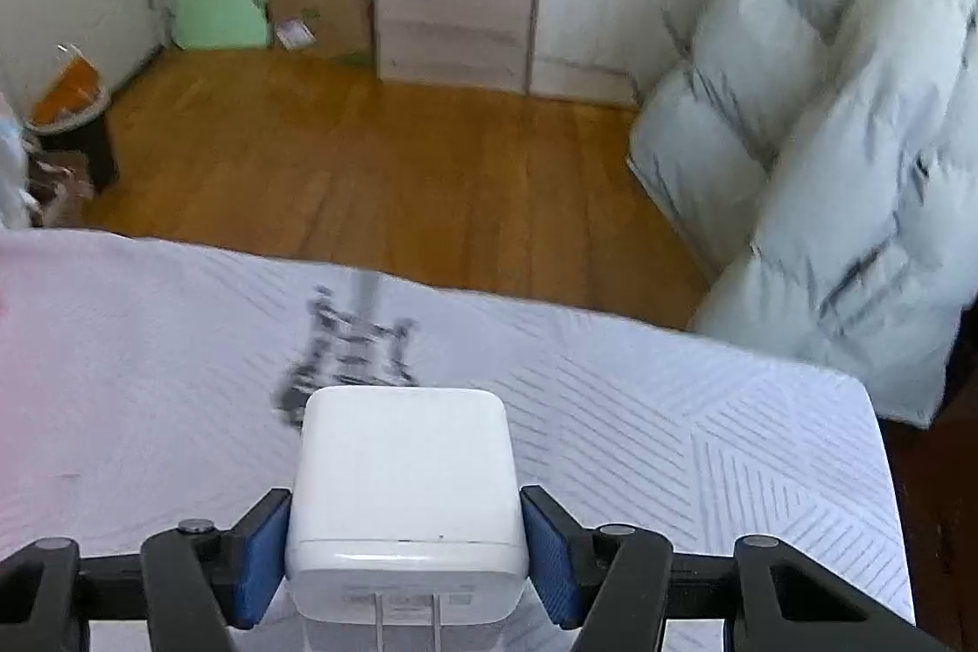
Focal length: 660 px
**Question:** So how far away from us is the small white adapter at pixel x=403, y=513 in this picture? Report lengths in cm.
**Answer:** 12.1 cm.

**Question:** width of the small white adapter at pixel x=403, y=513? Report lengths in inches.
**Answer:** 1.7 in.

